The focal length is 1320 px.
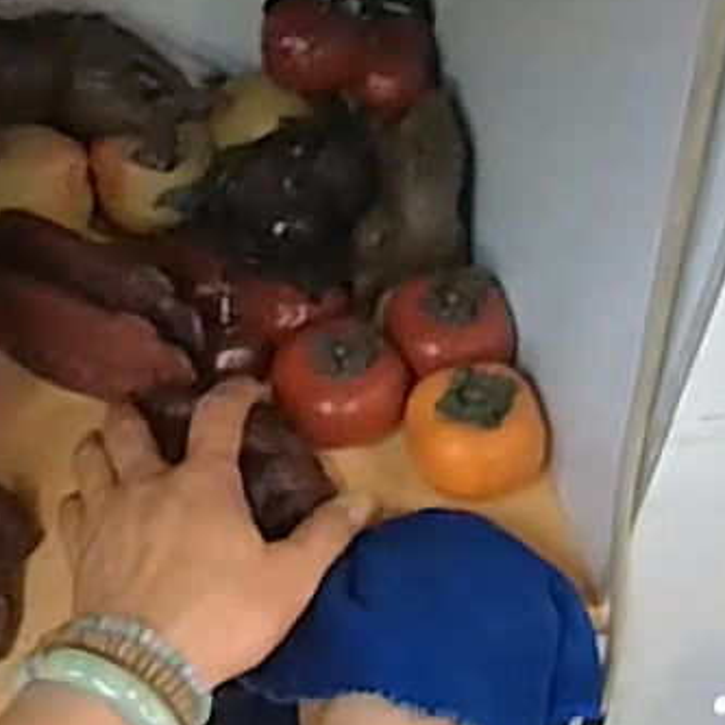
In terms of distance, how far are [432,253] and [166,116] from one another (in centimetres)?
13.8

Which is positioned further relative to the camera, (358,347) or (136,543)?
(358,347)

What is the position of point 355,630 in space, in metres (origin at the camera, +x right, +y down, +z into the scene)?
(-0.002, 0.095, 0.465)

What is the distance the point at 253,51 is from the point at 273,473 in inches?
9.16

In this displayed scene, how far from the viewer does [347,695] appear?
46.0 cm

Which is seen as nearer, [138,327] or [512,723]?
[512,723]

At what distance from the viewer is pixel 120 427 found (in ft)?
1.758

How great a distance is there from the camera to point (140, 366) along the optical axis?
1.937 feet

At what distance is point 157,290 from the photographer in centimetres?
58.2

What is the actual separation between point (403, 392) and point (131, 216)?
0.561 feet

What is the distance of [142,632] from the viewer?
42.6 centimetres

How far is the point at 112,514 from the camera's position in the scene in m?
0.490

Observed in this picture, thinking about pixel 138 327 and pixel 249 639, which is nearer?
pixel 249 639

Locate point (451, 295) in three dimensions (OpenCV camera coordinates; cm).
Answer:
(4.0, -3.0, 59.7)

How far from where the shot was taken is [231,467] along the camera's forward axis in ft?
1.634

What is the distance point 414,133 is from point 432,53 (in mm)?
86

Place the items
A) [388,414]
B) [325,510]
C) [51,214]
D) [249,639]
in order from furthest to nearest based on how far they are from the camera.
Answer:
1. [51,214]
2. [388,414]
3. [325,510]
4. [249,639]

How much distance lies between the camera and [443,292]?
0.599 m

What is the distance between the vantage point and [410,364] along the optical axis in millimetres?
585

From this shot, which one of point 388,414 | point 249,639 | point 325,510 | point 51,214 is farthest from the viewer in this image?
point 51,214

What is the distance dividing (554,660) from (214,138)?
0.309m

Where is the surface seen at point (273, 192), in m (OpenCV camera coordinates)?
(-0.040, -0.076, 0.601)

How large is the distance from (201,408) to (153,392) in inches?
2.63
